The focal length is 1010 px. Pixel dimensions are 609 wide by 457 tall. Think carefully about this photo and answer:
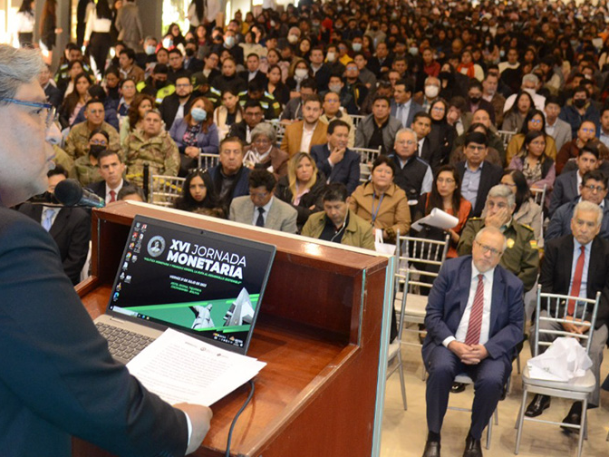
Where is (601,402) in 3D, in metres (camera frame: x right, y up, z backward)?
(1.71, -1.00, -5.93)

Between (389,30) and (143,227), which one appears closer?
(143,227)

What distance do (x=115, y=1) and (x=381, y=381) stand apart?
17.6 meters

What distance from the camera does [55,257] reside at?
1.54 m

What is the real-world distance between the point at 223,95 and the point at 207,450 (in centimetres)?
879

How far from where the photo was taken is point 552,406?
5.80 m

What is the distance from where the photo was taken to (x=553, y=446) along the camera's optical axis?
207 inches

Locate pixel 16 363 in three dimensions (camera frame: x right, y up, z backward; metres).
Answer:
(-0.42, -0.20, -1.45)

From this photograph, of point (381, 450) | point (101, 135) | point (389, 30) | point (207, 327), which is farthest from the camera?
point (389, 30)

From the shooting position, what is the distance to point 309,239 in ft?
7.96

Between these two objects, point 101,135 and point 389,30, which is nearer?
point 101,135

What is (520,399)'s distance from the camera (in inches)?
230

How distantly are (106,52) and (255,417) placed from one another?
52.2ft

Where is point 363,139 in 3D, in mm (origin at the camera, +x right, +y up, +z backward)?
(567, 856, -9797)

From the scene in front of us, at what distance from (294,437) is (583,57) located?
1508cm

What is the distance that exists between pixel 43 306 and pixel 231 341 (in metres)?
0.80

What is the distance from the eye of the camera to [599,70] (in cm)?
1726

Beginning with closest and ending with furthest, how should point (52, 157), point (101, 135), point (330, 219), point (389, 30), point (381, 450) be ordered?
point (52, 157) → point (381, 450) → point (330, 219) → point (101, 135) → point (389, 30)

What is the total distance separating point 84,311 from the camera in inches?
61.5

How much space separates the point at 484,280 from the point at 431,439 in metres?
0.88

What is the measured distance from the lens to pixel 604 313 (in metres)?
5.86

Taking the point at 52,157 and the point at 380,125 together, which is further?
the point at 380,125

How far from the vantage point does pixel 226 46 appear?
1667 centimetres
